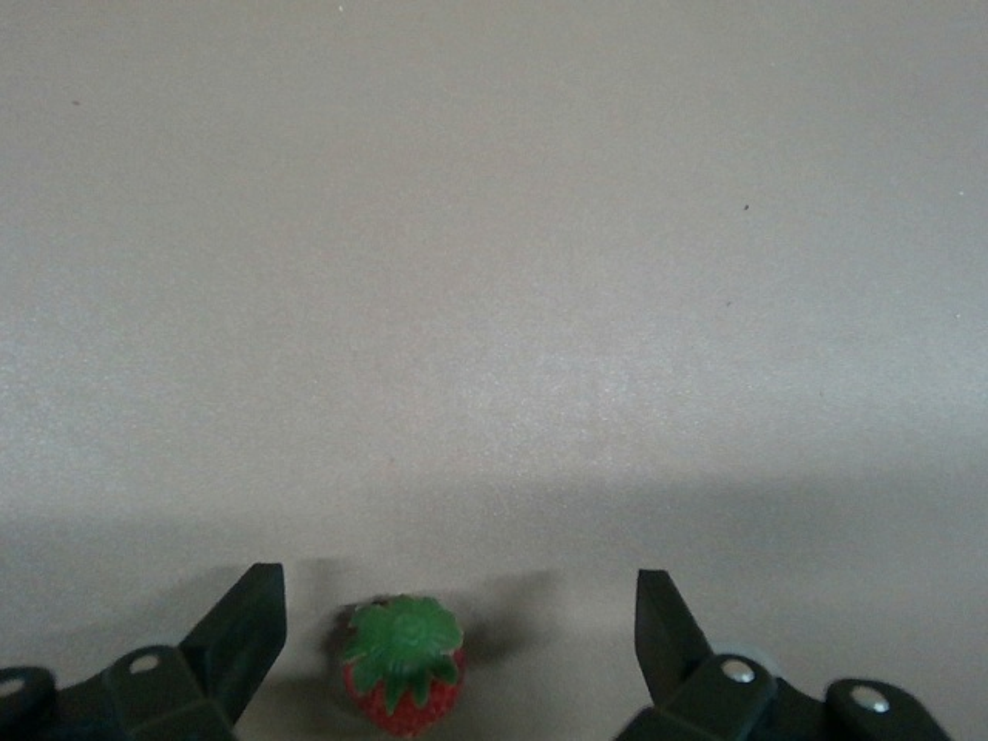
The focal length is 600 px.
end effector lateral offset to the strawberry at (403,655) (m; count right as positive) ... -0.013
